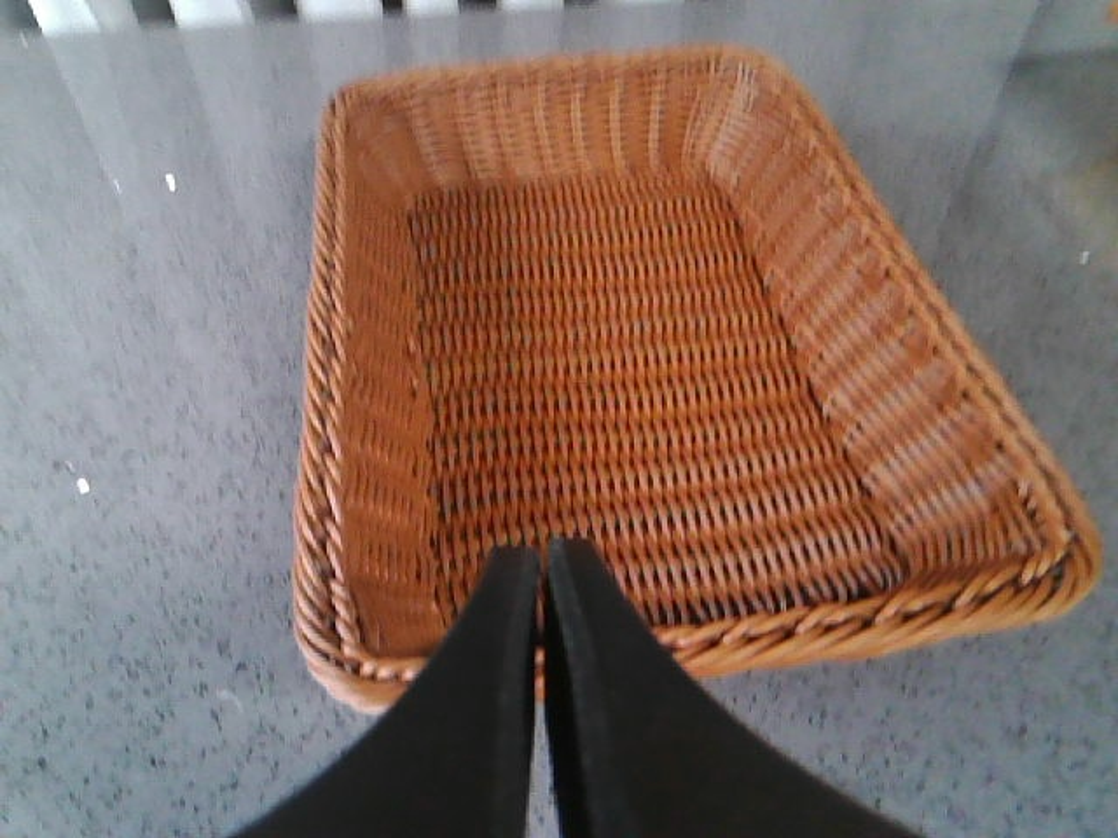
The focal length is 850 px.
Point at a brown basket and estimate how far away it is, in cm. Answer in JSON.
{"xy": [622, 309], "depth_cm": 39.9}
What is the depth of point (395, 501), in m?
0.305
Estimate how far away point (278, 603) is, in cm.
31.4
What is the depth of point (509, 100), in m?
0.448
